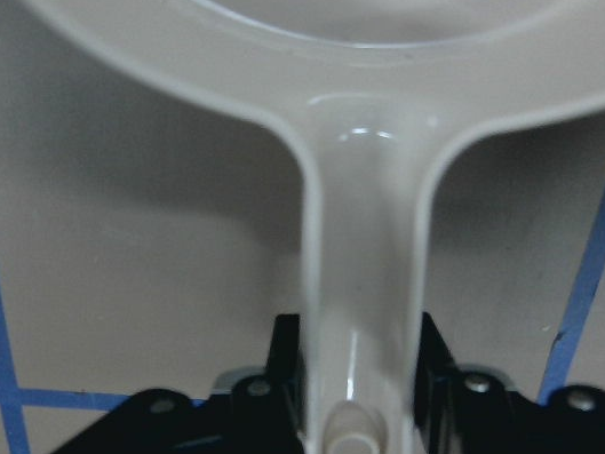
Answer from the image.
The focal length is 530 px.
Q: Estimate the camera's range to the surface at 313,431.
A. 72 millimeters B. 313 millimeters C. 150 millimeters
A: C. 150 millimeters
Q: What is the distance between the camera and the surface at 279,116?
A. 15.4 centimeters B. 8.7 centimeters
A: A. 15.4 centimeters
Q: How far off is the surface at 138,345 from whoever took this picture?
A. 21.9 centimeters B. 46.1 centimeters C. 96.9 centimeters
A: A. 21.9 centimeters
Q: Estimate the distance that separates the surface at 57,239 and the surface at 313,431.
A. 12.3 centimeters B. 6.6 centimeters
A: A. 12.3 centimeters
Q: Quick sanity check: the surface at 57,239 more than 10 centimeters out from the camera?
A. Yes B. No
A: A. Yes
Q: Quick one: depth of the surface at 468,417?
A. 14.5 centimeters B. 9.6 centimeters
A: B. 9.6 centimeters
